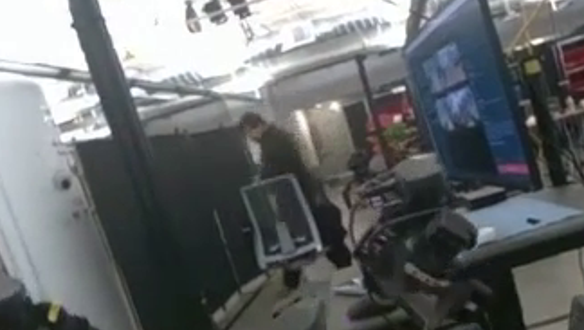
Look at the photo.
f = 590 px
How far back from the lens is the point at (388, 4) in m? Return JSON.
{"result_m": 4.76}

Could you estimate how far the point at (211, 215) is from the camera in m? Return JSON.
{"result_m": 4.68}

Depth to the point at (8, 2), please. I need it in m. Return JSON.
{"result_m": 3.90}

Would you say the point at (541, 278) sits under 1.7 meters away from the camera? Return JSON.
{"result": false}

